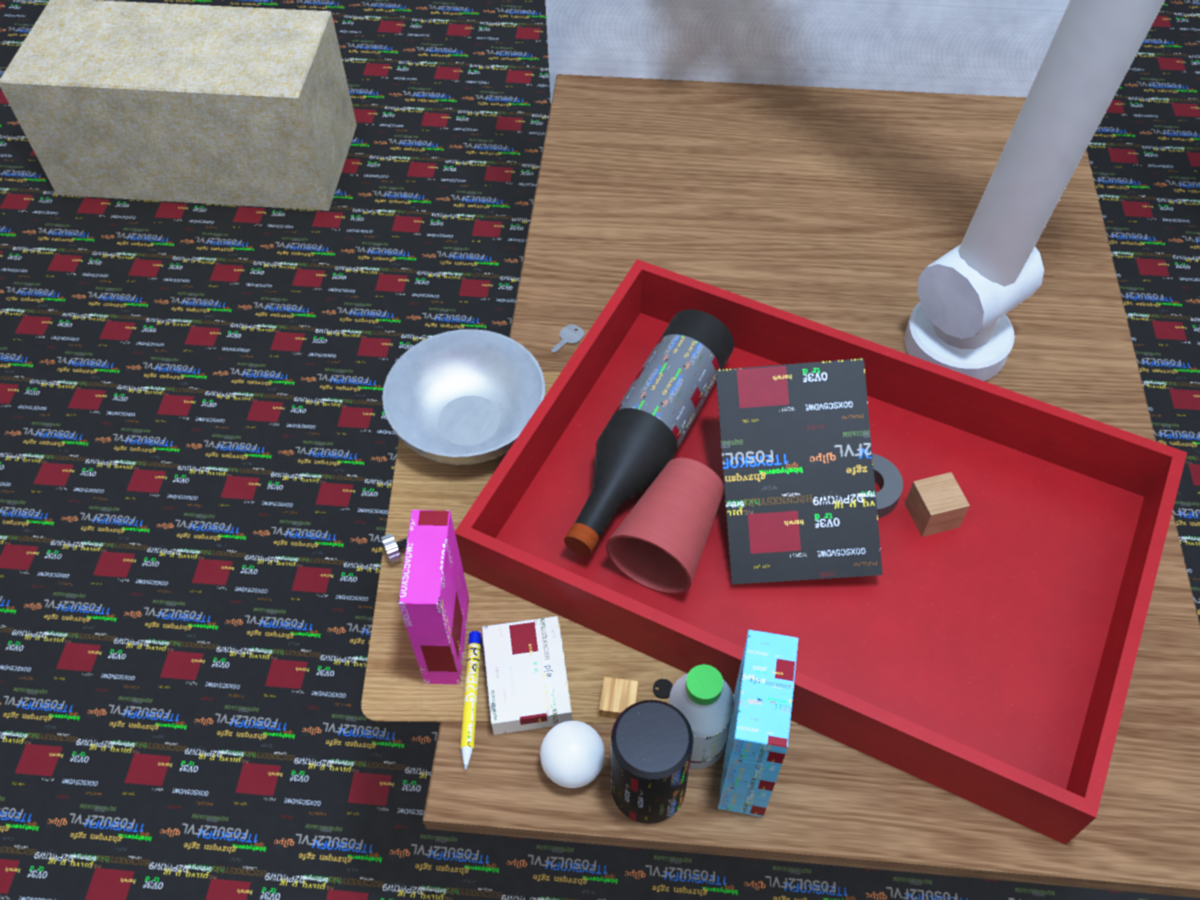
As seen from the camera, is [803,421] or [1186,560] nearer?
[803,421]

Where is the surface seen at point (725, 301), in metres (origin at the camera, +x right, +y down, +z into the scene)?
(0.138, -0.163, 1.240)

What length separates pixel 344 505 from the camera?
2.03 metres

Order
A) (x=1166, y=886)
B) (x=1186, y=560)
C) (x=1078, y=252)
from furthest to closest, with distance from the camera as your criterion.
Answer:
(x=1186, y=560) → (x=1078, y=252) → (x=1166, y=886)

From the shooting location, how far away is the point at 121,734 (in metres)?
1.78

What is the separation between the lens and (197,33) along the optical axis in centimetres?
234.0

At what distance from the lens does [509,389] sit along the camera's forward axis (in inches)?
49.10

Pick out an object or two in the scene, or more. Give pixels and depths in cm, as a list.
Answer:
- key [569, 337]: 130.4 cm
- box [526, 675]: 103.4 cm

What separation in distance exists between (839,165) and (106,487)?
1.41 metres

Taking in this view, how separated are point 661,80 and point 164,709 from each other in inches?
48.64

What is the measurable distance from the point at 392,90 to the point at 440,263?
59.7cm

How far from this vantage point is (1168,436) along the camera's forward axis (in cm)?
210.1

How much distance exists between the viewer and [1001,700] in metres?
1.04

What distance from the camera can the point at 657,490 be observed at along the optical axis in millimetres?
1088

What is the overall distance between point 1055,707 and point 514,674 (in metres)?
0.50

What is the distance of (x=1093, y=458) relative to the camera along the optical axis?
1.16 meters

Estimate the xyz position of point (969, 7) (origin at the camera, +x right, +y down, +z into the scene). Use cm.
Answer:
(47.4, -56.7, 145.1)
